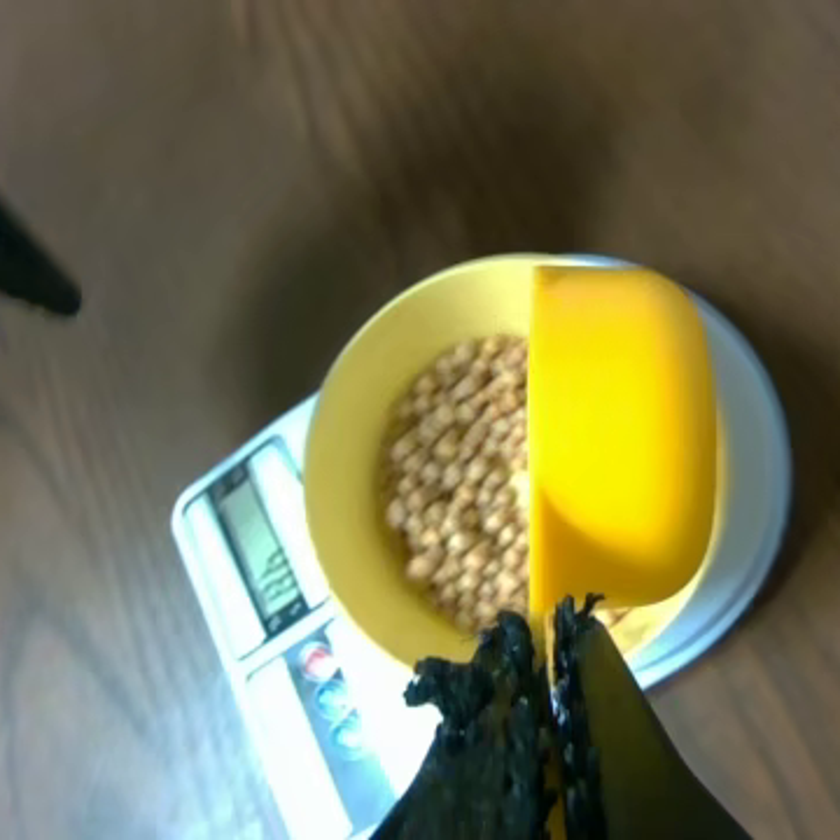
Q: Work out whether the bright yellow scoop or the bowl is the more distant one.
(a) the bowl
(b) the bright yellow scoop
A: (a)
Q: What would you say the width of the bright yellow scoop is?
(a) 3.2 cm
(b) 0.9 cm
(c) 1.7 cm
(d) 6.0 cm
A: (a)
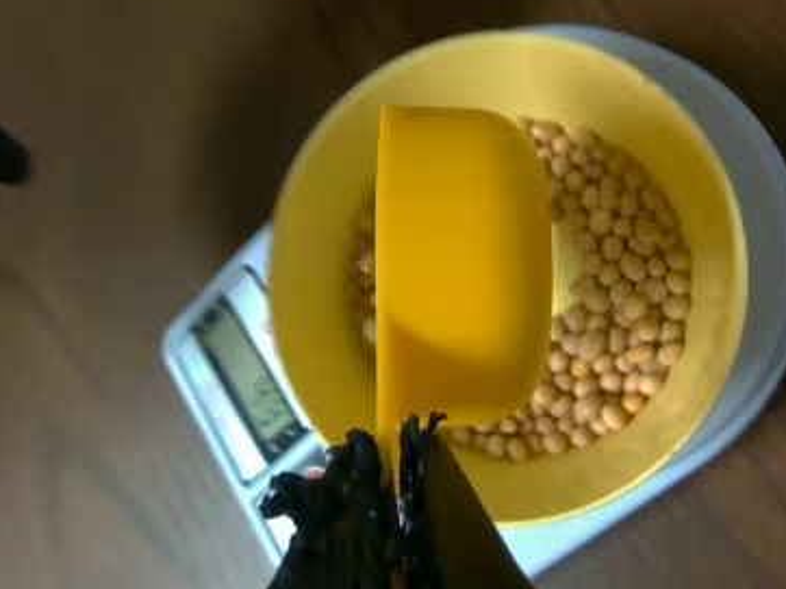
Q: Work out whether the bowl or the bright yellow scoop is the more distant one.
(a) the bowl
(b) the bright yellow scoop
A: (a)
